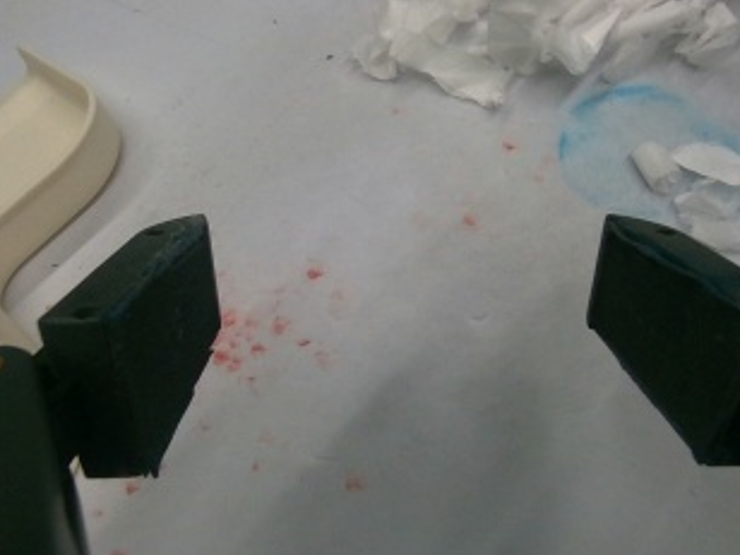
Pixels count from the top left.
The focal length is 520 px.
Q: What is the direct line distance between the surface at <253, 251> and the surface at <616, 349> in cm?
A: approx. 10 centimetres
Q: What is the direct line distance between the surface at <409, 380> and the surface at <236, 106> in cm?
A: approx. 13 centimetres
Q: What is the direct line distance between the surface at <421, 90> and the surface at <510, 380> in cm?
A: approx. 11 centimetres
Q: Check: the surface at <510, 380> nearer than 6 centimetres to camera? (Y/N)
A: N
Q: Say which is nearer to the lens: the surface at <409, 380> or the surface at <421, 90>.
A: the surface at <409, 380>
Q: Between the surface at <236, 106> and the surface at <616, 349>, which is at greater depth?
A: the surface at <236, 106>
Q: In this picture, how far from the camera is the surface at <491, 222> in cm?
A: approx. 14 centimetres
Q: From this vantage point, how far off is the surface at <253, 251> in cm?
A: approx. 16 centimetres
